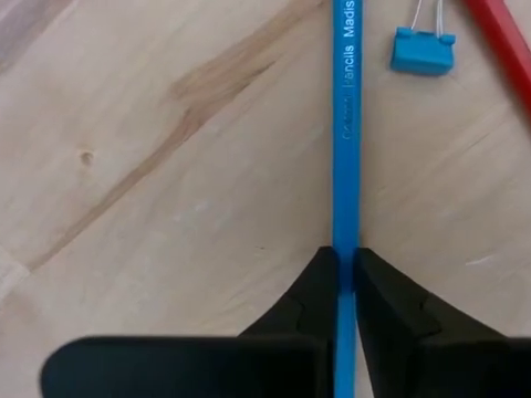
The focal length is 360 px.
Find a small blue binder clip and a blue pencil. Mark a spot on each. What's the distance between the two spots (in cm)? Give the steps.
Small blue binder clip: pixel (423, 49), depth ≈ 9.3 cm
Blue pencil: pixel (352, 213), depth ≈ 10.2 cm
Offset across the image ≈ 4.7 cm
Depth offset = 10.2 - 9.3 = 0.9 cm
Straight-line distance = √(offset across the image² + depth offset²) = √(4.7² + 0.9²) = 4.8 cm
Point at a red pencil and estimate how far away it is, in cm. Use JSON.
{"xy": [491, 16], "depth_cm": 9.1}
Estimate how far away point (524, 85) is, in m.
0.10
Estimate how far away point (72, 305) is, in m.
0.12
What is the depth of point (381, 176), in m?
0.10
